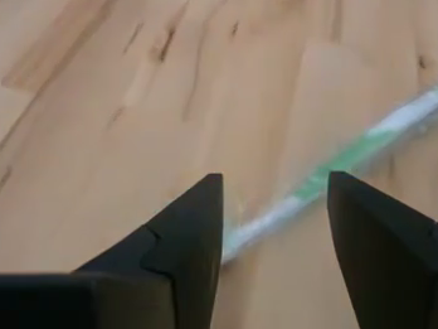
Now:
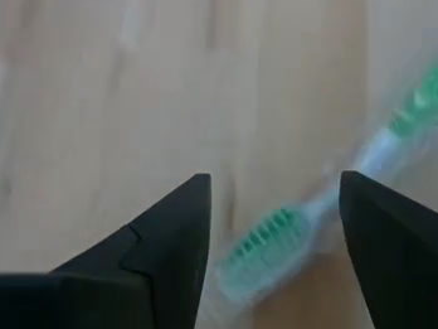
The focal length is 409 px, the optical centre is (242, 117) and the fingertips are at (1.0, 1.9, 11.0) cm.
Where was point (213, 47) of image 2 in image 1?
[186, 120]
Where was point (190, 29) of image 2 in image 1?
[173, 105]
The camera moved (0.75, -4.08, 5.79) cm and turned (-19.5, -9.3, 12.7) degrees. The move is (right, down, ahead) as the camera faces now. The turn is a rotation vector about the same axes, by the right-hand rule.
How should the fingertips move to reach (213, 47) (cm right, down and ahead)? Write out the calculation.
In image 1: (186, 120)
Lens distortion: small
Corrected for the turn = (186, 120) rotated by (19.5, 9.3, -12.7) degrees = (238, -17)
Disparity in y = -17 - 47 = -64 px
Pixels from centre = -17 - 117 = -134 px
Depth = (focal length × move down - pixels from centre × move ahead) / disparity = (409 × (-4.08) - (-134) × 5.79) / (-64) = (-1668.72 - (-775.86)) / (-64) = -892.86 / (-64) = 14.0 cm
Right of the camera = (x - centre x) × depth / focal length = (213 - 242) × 14.0 / 409 = -1.0 cm
Down from the camera = (y - centre y) × depth / focal length = (47 - 117) × 14.0 / 409 = -2.4 cm
Offset = (right, down, depth) - fingertips = (-1.0, -2.4, 14.0) - (1.0, 1.9, 11.0) = (-2.0, -4.3, 3.0) cm
Between the fingers? no
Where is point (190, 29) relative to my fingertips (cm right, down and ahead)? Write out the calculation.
In image 1: (173, 105)
Lens distortion: small
Corrected for the turn = (173, 105) rotated by (19.5, 9.3, -12.7) degrees = (221, -30)
Disparity in y = -30 - 29 = -59 px
Pixels from centre = -30 - 117 = -147 px
Depth = (focal length × move down - pixels from centre × move ahead) / disparity = (409 × (-4.08) - (-147) × 5.79) / (-59) = (-1668.72 - (-851.13)) / (-59) = -817.59 / (-59) = 13.9 cm
Right of the camera = (x - centre x) × depth / focal length = (190 - 242) × 13.9 / 409 = -1.8 cm
Down from the camera = (y - centre y) × depth / focal length = (29 - 117) × 13.9 / 409 = -3.0 cm
Offset = (right, down, depth) - fingertips = (-1.8, -3.0, 13.9) - (1.0, 1.9, 11.0) = (-2.8, -4.9, 2.9) cm
Between the fingers? no
